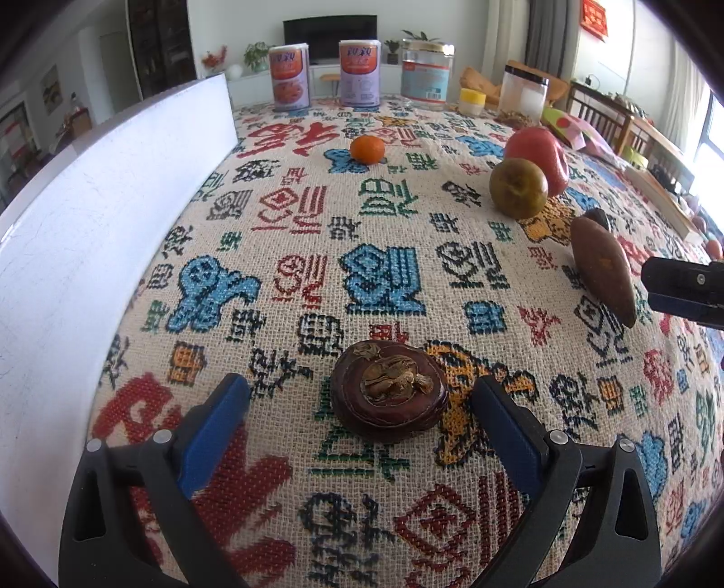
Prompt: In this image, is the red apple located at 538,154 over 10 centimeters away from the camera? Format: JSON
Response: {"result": true}

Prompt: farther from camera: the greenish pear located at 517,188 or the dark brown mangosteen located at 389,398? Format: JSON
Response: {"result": "greenish pear"}

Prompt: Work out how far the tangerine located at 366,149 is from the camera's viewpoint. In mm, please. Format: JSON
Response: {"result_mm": 218}

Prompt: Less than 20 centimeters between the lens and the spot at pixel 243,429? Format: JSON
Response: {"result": true}

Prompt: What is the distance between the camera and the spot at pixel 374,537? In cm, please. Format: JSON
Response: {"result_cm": 7.5}

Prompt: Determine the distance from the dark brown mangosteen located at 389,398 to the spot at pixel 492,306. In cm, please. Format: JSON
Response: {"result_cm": 8.2}

